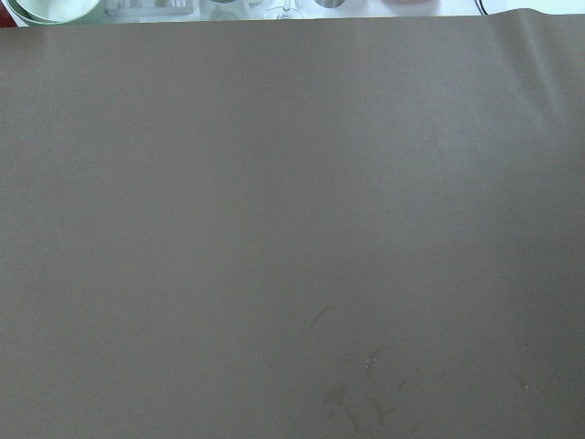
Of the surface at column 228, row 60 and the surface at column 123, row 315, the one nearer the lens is the surface at column 123, row 315.
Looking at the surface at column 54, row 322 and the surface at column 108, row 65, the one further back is the surface at column 108, row 65.
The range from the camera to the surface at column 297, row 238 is 452 mm.
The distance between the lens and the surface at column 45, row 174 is 449 mm.
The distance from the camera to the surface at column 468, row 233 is 473 mm.
